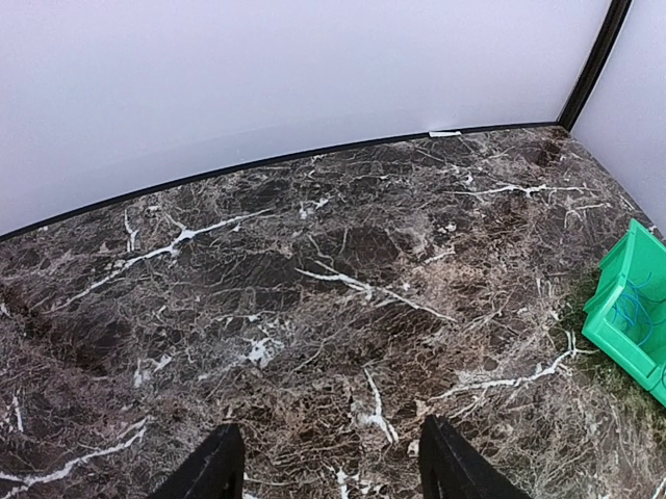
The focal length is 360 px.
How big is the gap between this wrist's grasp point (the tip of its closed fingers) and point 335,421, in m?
0.203

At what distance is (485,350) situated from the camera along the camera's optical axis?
0.319 meters

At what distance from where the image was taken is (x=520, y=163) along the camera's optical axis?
1.676 feet

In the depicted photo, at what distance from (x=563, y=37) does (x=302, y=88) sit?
0.513 m

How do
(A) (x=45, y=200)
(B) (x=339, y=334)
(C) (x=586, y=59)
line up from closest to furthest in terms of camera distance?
(B) (x=339, y=334) < (A) (x=45, y=200) < (C) (x=586, y=59)

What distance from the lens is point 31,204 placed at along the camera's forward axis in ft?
1.234

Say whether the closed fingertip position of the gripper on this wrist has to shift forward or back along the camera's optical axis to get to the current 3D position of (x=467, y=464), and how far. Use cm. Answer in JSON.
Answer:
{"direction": "back", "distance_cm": 2.8}

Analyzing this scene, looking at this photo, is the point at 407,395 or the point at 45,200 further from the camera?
the point at 45,200

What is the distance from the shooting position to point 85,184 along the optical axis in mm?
398

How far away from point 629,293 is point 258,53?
572mm

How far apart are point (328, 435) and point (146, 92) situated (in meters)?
0.400

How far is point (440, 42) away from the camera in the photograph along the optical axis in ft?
1.411

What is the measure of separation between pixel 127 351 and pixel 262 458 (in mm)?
160

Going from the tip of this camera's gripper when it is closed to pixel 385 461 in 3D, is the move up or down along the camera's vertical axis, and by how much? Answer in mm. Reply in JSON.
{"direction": "down", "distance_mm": 118}

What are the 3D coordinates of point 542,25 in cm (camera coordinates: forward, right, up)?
(44.6, 37.4, 38.6)

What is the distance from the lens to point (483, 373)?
0.304 metres

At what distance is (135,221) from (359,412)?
32.7cm

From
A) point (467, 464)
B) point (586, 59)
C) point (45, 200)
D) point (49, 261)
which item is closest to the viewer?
point (467, 464)

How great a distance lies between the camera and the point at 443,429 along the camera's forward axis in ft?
0.260

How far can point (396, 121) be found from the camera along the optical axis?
0.523m

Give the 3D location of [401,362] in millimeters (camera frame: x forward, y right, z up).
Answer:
(310, 70, -101)

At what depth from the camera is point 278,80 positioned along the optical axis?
40.3cm

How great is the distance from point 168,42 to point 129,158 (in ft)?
0.526

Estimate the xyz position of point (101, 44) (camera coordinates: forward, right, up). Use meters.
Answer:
(0.280, -0.233, 0.217)

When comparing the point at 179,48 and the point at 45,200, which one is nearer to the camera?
the point at 179,48

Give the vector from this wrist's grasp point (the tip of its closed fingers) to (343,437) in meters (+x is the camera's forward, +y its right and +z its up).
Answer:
(0.175, 0.014, -0.099)

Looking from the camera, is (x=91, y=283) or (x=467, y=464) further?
(x=91, y=283)
